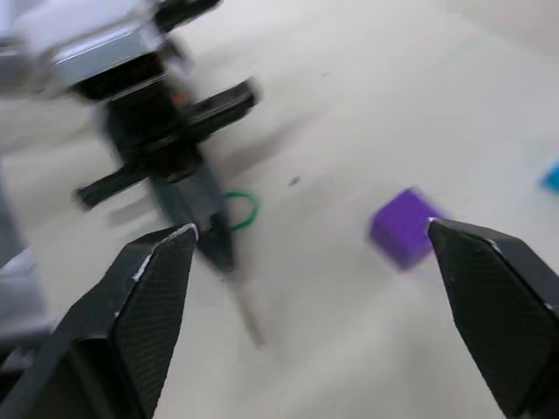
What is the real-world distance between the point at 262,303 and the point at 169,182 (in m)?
0.081

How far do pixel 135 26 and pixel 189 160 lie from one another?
78 mm

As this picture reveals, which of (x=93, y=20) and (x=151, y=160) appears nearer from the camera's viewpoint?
(x=93, y=20)

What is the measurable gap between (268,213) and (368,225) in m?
0.059

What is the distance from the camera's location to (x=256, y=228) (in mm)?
204

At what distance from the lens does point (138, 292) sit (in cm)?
6.3

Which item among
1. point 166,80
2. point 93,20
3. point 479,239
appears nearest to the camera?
point 479,239

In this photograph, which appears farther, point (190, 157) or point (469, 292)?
point (190, 157)

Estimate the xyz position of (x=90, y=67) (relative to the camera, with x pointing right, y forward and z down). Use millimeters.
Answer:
(-70, 125, -51)

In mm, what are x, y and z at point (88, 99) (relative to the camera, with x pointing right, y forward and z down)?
(-83, 148, -47)

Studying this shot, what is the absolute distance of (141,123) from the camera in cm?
17.8

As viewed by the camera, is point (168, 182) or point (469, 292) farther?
point (168, 182)

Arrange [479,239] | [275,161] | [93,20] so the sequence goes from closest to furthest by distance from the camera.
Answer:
[479,239] < [93,20] < [275,161]

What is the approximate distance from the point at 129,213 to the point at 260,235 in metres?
0.096

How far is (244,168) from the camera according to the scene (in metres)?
0.231

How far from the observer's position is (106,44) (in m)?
0.120

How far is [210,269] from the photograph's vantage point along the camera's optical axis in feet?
0.634

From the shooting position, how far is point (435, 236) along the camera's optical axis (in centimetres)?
10.0

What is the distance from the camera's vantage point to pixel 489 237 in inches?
2.97

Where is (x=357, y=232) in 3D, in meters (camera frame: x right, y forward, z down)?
(0.045, 0.195, 0.015)

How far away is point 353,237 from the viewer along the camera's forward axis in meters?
0.194

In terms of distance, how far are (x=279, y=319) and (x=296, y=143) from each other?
121 mm

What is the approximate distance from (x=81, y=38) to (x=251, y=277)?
0.432ft
